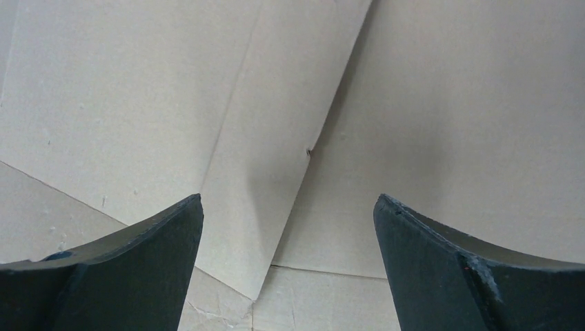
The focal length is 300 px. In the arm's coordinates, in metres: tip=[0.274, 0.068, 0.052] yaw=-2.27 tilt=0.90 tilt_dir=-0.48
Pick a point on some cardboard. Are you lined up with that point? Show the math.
Cardboard: at (454, 134)
Going straight down, the gripper lands at: (304, 192)
Gap right in the picture ≈ 0.085 m
Gap up in the picture ≈ 0.035 m
Picture right, in the arm's axes = (cos(yaw), sin(yaw)) = (cos(-2.27), sin(-2.27)) = (-0.644, -0.765)
Picture up, in the arm's axes = (-sin(yaw), cos(yaw)) = (0.765, -0.644)
Move = gap right × picture right + gap up × picture up = 0.085 × (-0.644, -0.765) + 0.035 × (0.765, -0.644) = (-0.028, -0.088) m
Target = tip + move = (0.274, 0.068) + (-0.028, -0.088) = (0.246, -0.020) m
Length of the move = √((-0.028)² + (-0.088)²) = 0.092 m
Lined up (within 0.02 m)? 0.092 ≥ 0.02, so no
